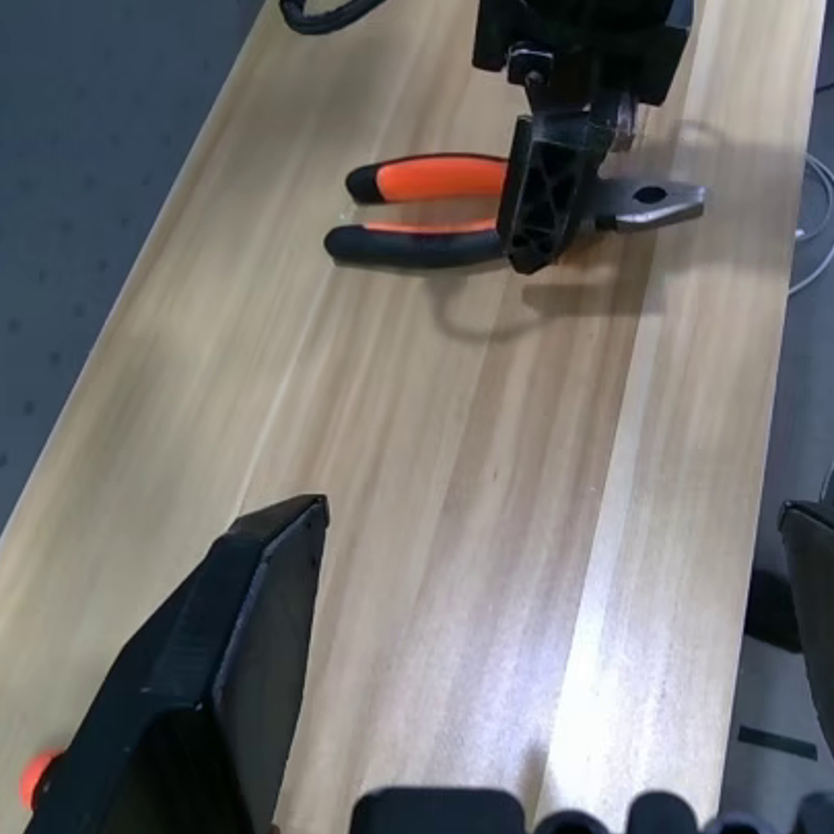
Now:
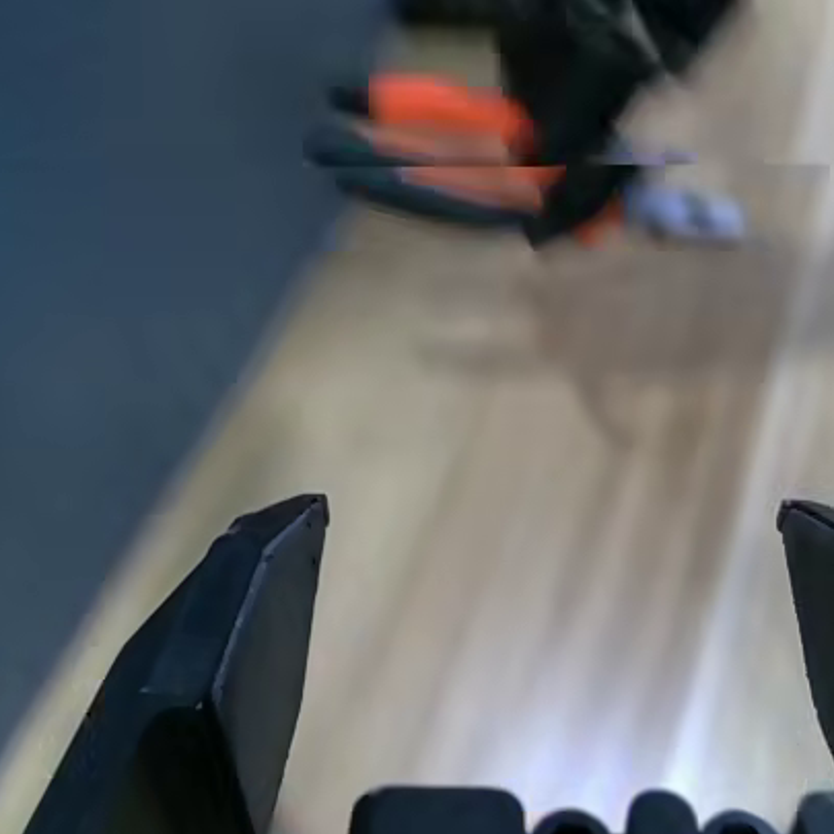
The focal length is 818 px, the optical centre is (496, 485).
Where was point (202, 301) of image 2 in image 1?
[55, 238]
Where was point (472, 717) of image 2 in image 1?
[377, 641]
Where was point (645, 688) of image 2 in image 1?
[546, 595]
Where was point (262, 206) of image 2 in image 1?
[110, 129]
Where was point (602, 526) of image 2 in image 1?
[494, 437]
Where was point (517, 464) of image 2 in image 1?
[406, 381]
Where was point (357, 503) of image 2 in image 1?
[245, 437]
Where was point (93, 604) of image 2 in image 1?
out of view
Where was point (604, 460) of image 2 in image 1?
[493, 369]
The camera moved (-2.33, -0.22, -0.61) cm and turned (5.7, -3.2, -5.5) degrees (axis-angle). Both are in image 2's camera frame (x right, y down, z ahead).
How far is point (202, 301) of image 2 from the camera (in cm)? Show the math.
In image 1: (55, 238)
Lens distortion: small
With the camera's turn undone = (55, 238) rotated by (-5.7, 3.2, 5.5) degrees = (143, 293)
Shift in x = 143 - 202 = -59 px
Pixels from centre = 143 - 496 = -353 px
Depth = (focal length * move right - pixels from centre * move ahead) / shift = (818 * (-2.33) - (-353) * (-0.61)) / (-59) = (-1905.94 - 215.33) / (-59) = -2121.27 / (-59) = 36.0 cm
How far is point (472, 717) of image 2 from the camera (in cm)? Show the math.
In image 1: (377, 641)
Lens distortion: small
With the camera's turn undone = (377, 641) rotated by (-5.7, 3.2, 5.5) degrees = (402, 715)
Shift in x = 402 - 472 = -70 px
Pixels from centre = 402 - 496 = -94 px
Depth = (focal length * move right - pixels from centre * move ahead) / shift = (818 * (-2.33) - (-94) * (-0.61)) / (-70) = (-1905.94 - 57.34) / (-70) = -1963.28 / (-70) = 28.0 cm
